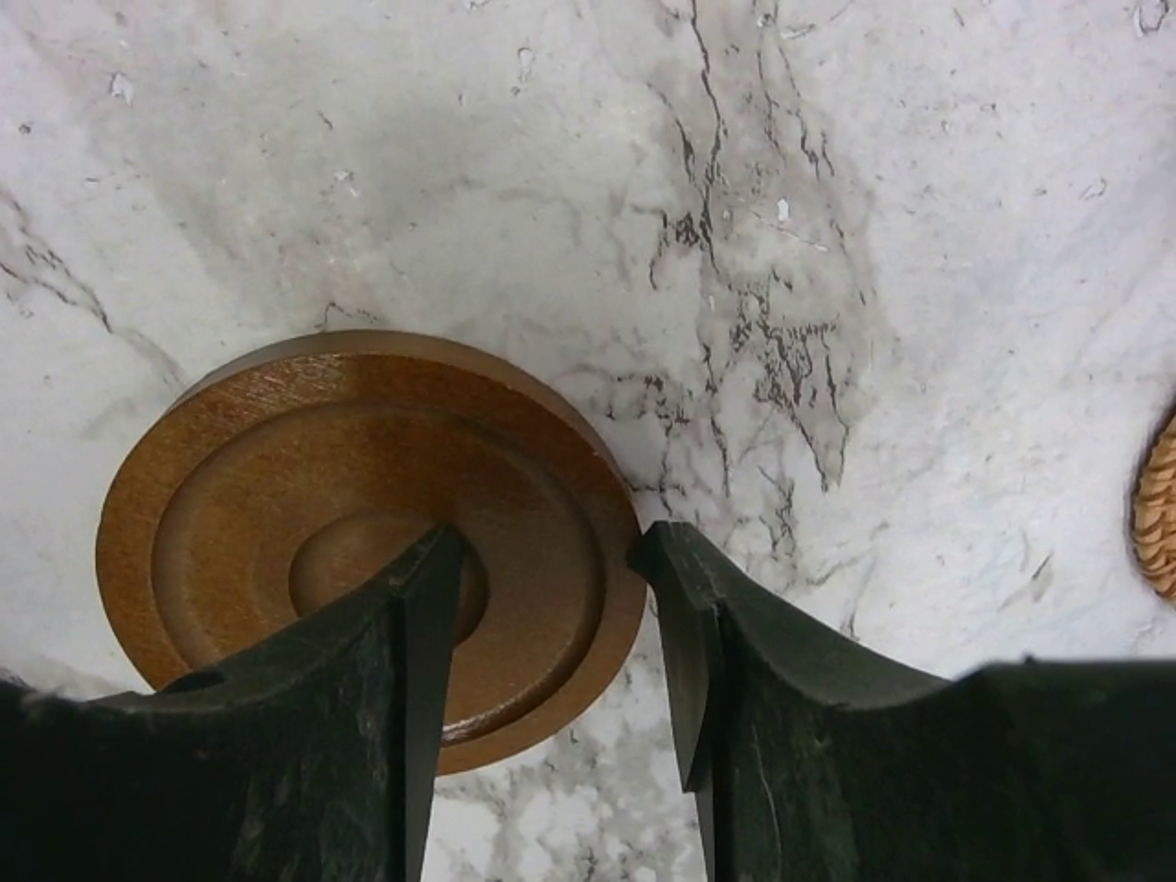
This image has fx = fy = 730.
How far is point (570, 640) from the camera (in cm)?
16.3
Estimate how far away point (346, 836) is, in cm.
7.4
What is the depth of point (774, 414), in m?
0.151
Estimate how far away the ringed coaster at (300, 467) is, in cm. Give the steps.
Physical size: about 10.7 cm
Edges: (125, 460), (640, 616)
Apparent size = sqrt((640 - 125)^2 + (616 - 460)^2) = 538 px
Distance = focal length * physical size / apparent size = 730 * 10.7 / 538 = 14.5 cm
